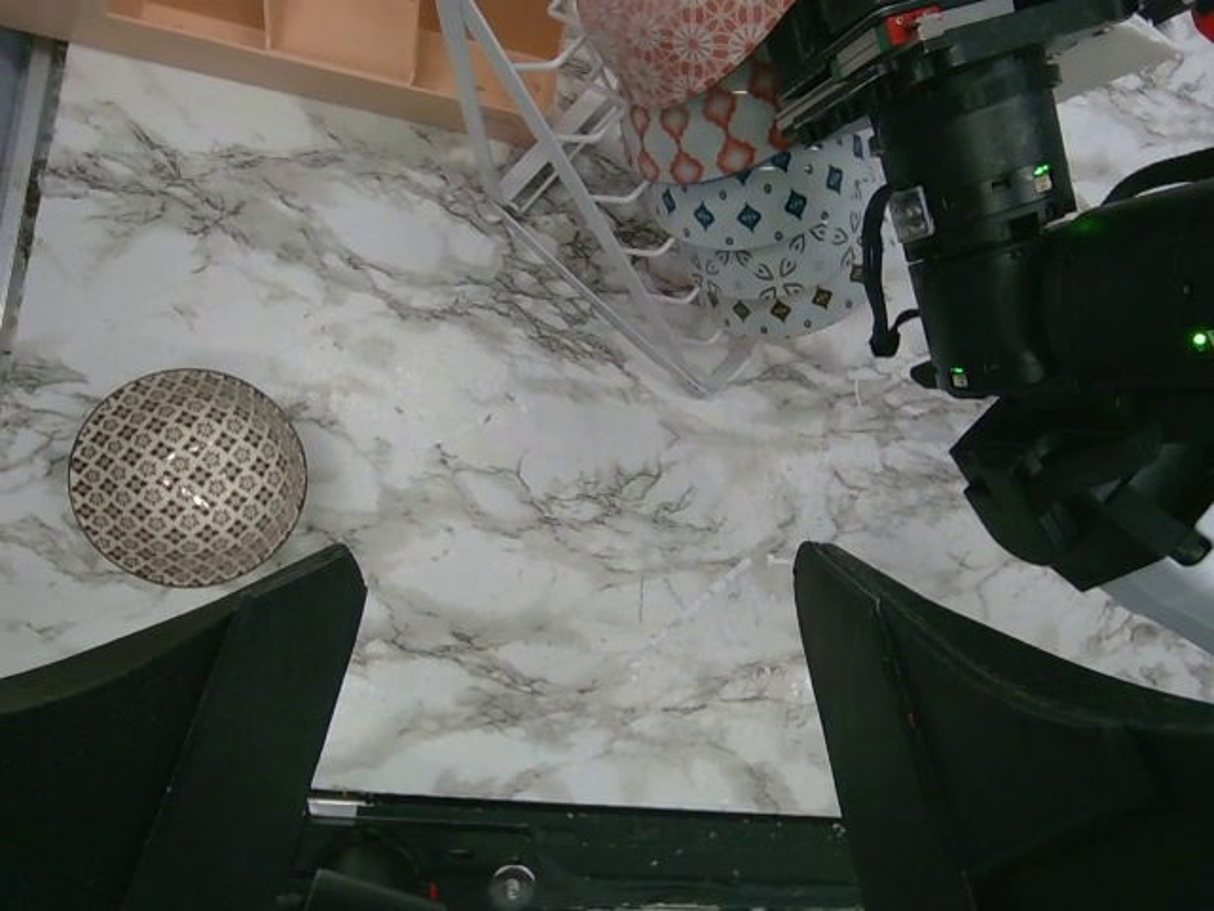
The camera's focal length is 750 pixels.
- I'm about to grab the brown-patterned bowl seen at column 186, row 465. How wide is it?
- 0.114 m wide.
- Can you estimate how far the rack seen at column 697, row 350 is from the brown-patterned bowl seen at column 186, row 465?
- Approximately 0.325 m.
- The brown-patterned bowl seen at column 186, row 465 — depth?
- Around 0.425 m.
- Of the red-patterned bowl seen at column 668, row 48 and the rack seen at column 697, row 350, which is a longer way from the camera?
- The rack lies farther out.
